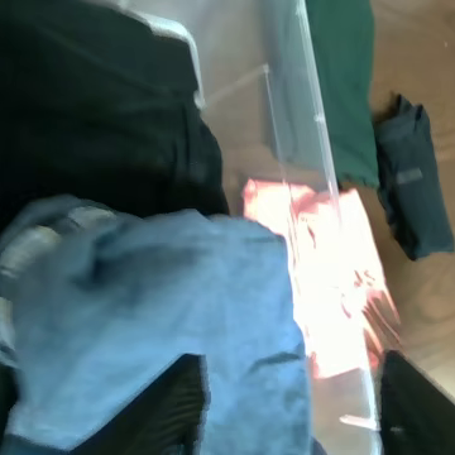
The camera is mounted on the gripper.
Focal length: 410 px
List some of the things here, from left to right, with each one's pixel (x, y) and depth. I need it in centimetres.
1. dark green cloth: [341, 30]; 46.8 cm
2. pink folded cloth: [345, 311]; 38.9 cm
3. black cloth: [410, 194]; 49.7 cm

